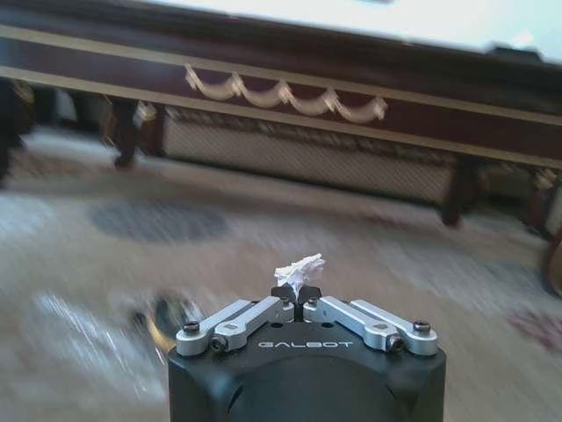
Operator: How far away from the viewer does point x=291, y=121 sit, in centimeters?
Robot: Looks like 80.9cm.
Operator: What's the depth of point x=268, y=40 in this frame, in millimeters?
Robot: Roughly 750mm.
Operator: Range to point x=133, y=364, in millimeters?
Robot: 392mm, roughly.
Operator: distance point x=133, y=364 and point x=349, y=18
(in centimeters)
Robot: It comes to 287.2cm.
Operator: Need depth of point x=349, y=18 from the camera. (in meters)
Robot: Maybe 2.616m.
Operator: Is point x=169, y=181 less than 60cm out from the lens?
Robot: No.
